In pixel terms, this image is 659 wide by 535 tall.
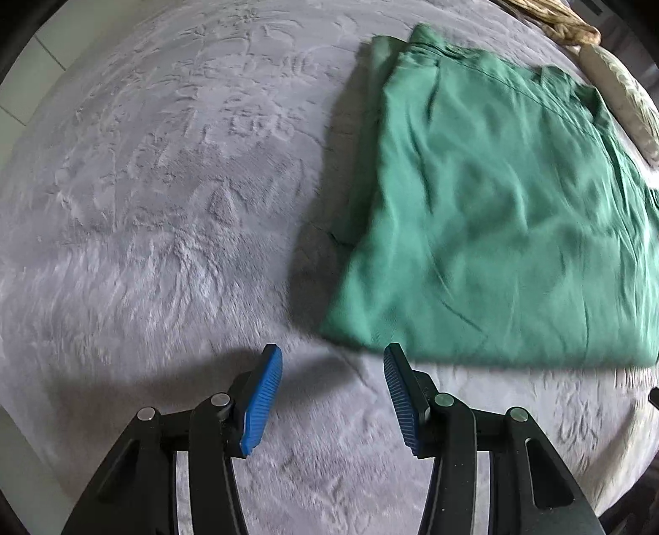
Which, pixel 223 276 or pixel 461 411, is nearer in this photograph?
pixel 461 411

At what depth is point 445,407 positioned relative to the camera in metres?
0.061

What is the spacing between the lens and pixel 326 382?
152mm

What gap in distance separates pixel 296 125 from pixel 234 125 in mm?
56

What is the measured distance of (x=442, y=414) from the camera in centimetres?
5.9

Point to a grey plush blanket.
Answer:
(161, 205)

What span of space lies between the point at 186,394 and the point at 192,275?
0.270 ft

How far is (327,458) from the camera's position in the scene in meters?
0.139

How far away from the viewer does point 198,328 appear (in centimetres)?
15.5

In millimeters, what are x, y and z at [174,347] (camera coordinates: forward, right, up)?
(150, -107, -54)

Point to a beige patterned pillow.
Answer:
(616, 92)

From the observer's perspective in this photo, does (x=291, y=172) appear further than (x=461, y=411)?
Yes

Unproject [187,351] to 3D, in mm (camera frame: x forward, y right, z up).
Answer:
(151, -96, -56)

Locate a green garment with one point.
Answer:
[498, 205]

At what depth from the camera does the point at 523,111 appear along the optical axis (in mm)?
222

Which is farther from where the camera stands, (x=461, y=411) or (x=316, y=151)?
(x=316, y=151)

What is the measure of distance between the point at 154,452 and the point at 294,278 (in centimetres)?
13.4

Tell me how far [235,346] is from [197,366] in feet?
0.106

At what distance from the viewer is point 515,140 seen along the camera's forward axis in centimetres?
20.2

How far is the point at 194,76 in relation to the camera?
20.9 centimetres
